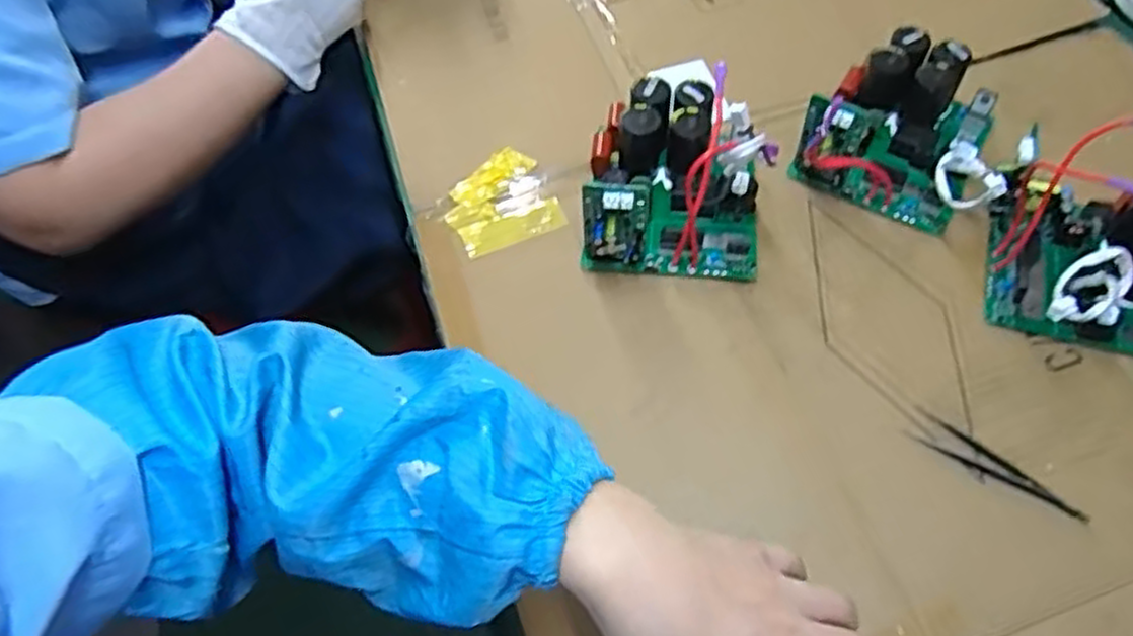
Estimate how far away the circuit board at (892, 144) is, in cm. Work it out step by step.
Opposite edges: (926, 32), (855, 205)
Actual size ≈ 13.6 cm
Apparent size = √((926 - 855)² + (205 - 32)²) = 187 px
Focal length ≈ 750 px
Depth = focal length × actual size / apparent size = 750 × 13.6 / 187 = 54.5 cm
